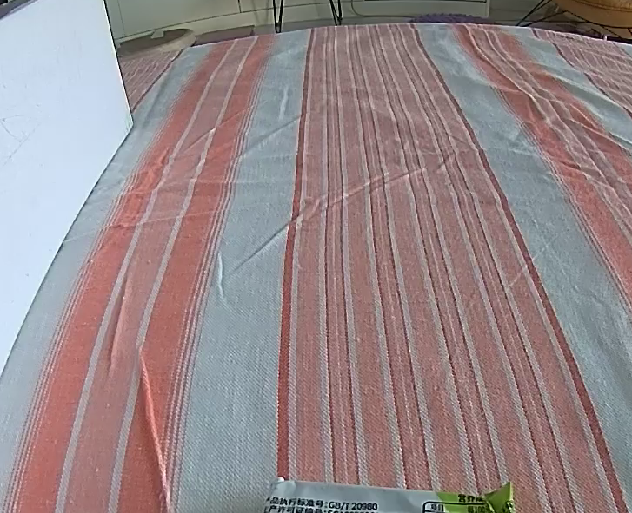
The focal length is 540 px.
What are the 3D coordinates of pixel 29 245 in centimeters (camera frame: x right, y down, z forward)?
(-11.7, -1.2, 19.8)

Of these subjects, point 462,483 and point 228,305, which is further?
point 228,305

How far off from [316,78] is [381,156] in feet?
0.39

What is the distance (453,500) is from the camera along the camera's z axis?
0.10 m

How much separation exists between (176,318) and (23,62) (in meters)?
0.14

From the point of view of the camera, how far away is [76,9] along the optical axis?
23.5cm

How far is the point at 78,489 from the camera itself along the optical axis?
0.12 m

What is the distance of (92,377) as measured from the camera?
153 millimetres

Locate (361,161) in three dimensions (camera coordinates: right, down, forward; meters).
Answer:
(0.019, -0.043, 0.236)

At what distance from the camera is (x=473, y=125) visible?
0.858 feet

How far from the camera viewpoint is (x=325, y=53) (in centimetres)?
37.3

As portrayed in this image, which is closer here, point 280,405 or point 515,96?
point 280,405

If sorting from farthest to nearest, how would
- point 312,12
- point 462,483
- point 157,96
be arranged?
point 312,12 > point 157,96 > point 462,483

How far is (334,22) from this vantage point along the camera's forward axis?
236.5 centimetres

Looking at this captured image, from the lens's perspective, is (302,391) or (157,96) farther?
(157,96)

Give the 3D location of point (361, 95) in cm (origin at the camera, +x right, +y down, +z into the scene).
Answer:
(2.3, -9.4, 30.0)

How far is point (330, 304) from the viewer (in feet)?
0.54

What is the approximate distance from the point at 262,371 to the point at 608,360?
0.10m

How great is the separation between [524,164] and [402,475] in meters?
0.16

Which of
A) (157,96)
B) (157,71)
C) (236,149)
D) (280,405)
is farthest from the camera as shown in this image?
(157,71)

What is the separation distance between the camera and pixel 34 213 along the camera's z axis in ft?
0.68

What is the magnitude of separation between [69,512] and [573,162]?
242 millimetres

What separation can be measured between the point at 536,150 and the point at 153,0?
103.19 inches
